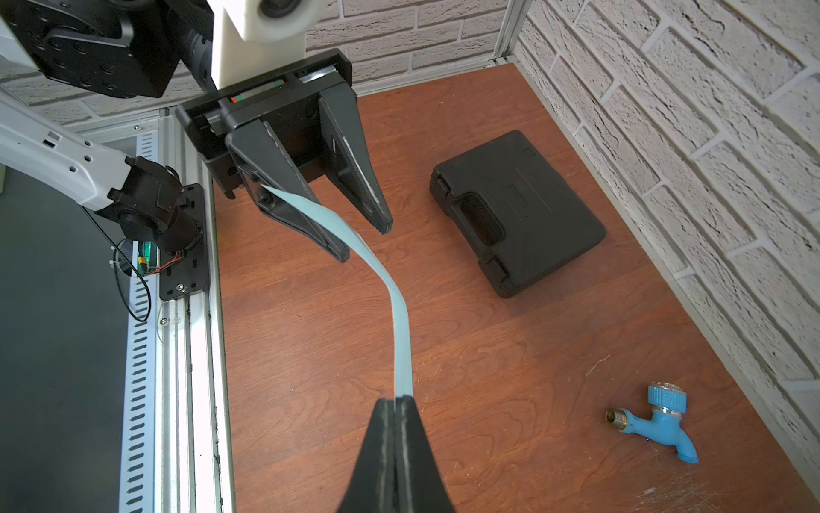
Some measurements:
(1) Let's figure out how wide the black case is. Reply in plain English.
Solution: Just about 18.8 cm.
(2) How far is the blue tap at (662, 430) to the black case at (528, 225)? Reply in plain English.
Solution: 30.5 cm or so.
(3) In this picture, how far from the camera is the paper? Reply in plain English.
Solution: The camera is 14.7 cm from the paper.
